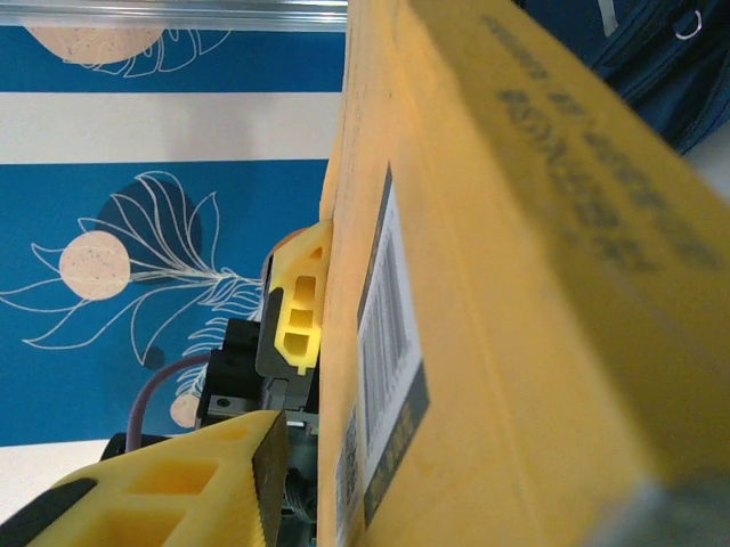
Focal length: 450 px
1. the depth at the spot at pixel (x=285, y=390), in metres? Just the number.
0.193
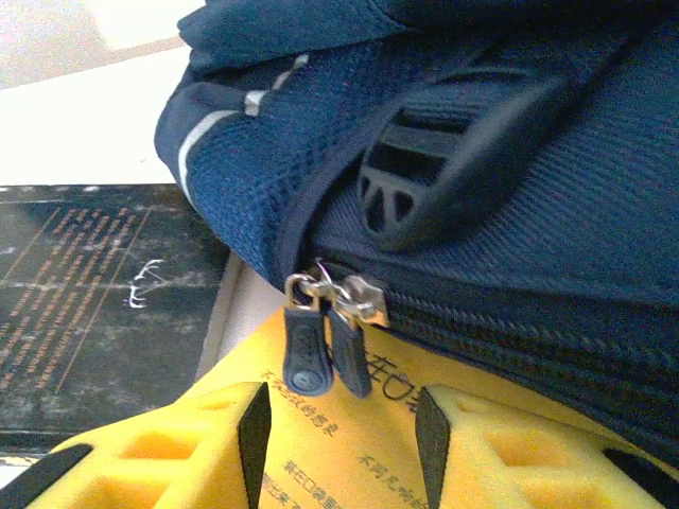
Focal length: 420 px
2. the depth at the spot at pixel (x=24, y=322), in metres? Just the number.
0.174
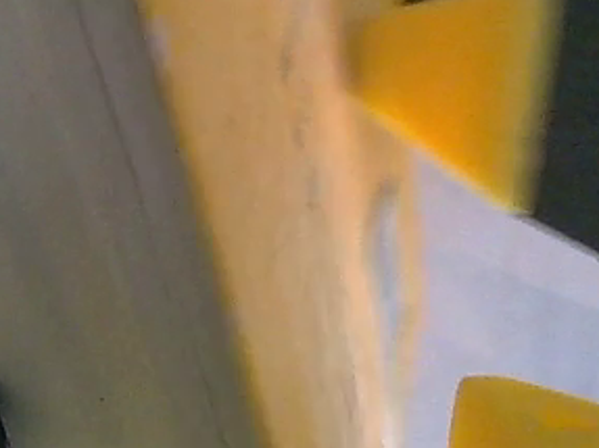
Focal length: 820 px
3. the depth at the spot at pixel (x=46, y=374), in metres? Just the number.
0.090
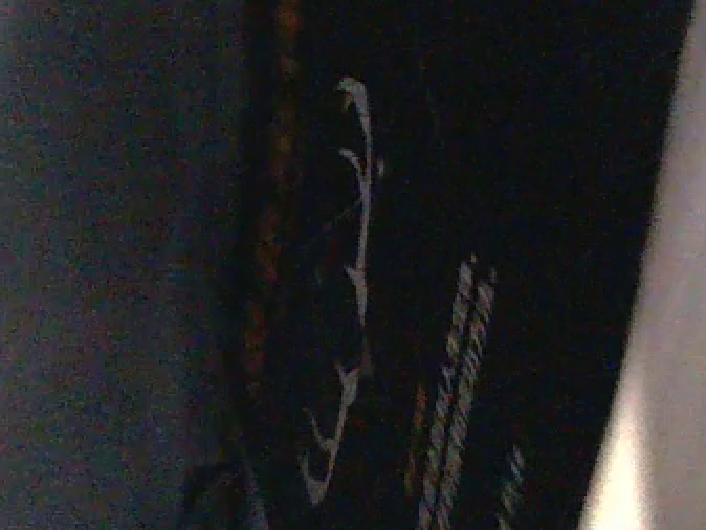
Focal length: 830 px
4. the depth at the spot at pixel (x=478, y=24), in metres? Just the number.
0.097
